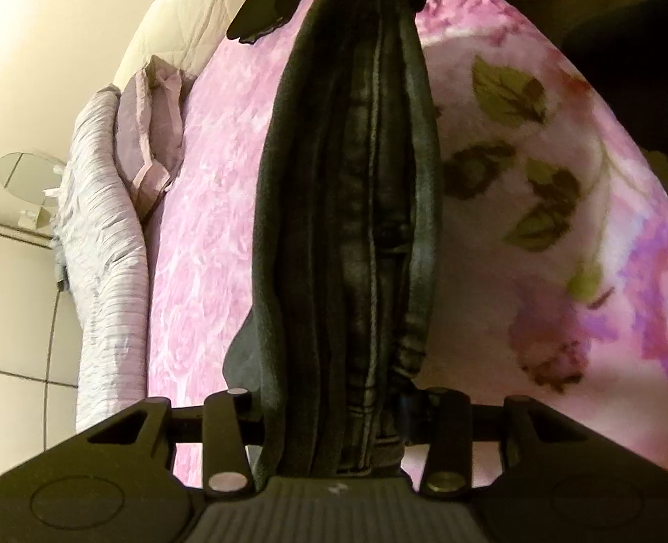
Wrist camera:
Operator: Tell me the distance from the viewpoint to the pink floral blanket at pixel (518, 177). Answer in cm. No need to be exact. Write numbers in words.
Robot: Nineteen centimetres.
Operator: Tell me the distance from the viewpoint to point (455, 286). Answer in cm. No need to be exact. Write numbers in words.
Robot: Twenty-one centimetres.
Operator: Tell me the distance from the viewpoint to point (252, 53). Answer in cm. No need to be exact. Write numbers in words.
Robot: Sixty-nine centimetres.
